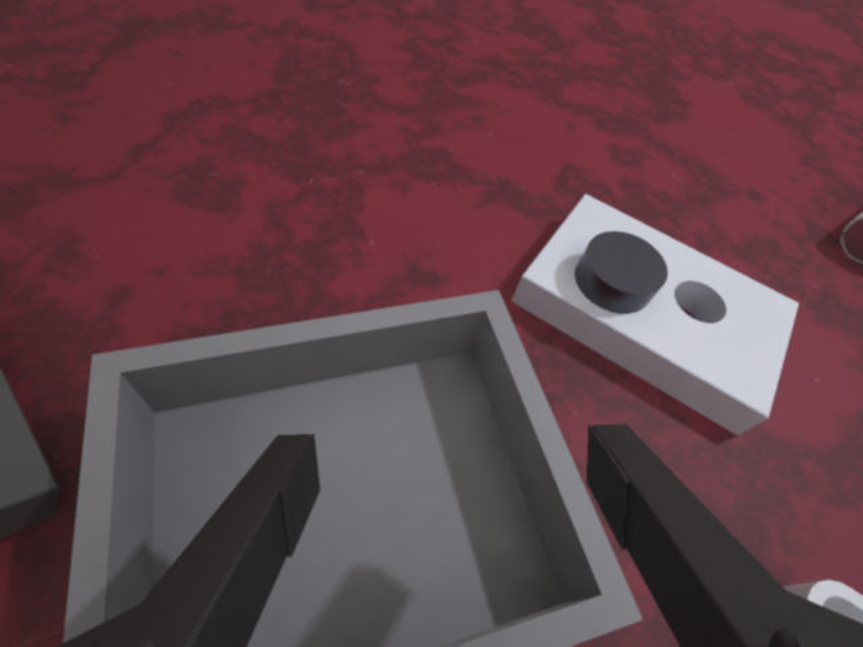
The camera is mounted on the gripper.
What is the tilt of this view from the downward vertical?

34°

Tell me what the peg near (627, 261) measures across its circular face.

3.1 cm

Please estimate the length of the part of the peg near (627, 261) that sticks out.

1.2 cm

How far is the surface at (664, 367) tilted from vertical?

1°

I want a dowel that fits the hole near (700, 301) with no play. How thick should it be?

2.1 cm

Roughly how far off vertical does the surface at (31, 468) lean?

62°

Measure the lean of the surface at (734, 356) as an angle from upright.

90°

